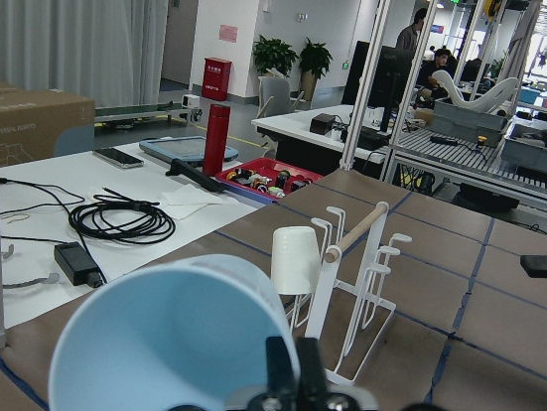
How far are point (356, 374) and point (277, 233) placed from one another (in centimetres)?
21.6

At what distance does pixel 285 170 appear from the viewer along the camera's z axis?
1.494 m

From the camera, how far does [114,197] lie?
1.148 metres

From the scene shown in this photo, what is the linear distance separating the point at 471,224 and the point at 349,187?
341 mm

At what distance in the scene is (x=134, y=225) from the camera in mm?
1042

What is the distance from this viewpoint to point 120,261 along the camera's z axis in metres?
0.907

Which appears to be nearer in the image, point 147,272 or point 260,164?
point 147,272

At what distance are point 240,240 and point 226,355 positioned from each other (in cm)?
70.5

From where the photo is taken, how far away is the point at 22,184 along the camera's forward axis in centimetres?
115.0

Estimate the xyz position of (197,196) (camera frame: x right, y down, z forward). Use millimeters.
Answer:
(-212, -26, 1269)

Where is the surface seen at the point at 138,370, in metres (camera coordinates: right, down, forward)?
(-0.055, 0.067, 0.187)

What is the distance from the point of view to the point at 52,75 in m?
3.728

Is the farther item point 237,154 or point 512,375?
point 237,154

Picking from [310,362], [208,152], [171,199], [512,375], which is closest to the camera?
[310,362]

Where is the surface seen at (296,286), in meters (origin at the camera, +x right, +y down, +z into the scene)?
(0.030, 0.106, 0.603)

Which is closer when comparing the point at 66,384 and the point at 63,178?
the point at 66,384

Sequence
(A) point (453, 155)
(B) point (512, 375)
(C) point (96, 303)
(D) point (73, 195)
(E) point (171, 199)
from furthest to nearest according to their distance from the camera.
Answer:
(A) point (453, 155), (E) point (171, 199), (D) point (73, 195), (B) point (512, 375), (C) point (96, 303)

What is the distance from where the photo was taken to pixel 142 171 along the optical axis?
1.376 metres

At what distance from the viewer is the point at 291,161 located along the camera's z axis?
2.321 meters

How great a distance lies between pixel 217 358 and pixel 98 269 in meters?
0.685

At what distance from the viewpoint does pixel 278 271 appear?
0.615 meters

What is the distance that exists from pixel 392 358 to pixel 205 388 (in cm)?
52.9

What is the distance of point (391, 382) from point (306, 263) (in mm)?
199
